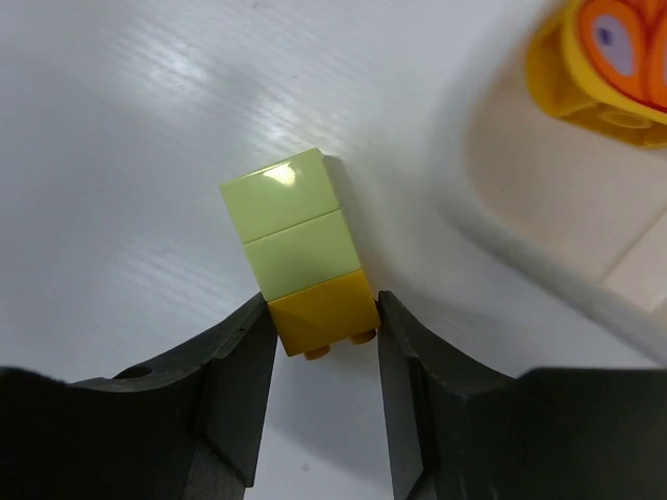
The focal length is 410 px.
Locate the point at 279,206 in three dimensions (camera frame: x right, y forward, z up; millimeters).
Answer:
(-19, 123, 12)

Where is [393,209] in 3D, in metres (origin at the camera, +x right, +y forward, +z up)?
(0.018, 0.149, 0.014)

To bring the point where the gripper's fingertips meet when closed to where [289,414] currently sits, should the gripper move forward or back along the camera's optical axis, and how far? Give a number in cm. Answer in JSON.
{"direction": "forward", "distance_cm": 1.9}

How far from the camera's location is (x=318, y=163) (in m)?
0.123

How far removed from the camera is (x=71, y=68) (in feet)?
0.489

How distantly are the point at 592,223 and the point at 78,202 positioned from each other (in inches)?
7.56

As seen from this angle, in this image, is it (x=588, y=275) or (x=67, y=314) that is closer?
(x=588, y=275)

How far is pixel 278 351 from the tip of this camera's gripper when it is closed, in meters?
0.033

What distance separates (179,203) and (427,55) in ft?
0.343

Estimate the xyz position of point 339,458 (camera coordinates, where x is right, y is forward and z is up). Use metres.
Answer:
(-0.001, 0.170, -0.089)

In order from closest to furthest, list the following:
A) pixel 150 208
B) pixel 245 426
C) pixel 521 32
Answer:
pixel 245 426
pixel 521 32
pixel 150 208

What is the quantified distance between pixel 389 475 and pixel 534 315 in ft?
0.293

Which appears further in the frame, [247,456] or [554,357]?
[554,357]

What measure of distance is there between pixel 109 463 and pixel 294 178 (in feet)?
0.290

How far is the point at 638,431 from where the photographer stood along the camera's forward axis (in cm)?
3.1

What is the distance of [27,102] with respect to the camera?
0.153 meters

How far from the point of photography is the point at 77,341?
170mm

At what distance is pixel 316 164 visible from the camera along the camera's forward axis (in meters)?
0.123

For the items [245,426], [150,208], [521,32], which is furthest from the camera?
[150,208]

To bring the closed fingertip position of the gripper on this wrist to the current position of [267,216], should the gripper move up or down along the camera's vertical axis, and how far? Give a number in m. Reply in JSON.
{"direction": "up", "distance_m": 0.028}

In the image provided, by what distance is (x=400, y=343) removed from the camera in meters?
0.094

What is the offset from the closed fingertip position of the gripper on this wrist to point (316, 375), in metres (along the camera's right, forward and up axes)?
(-0.005, 0.015, -0.032)

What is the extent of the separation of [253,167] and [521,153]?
0.312 feet

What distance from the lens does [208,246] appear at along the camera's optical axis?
0.517ft

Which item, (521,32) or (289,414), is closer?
(521,32)

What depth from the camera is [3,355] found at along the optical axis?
0.571ft

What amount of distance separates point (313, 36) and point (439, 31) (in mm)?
43
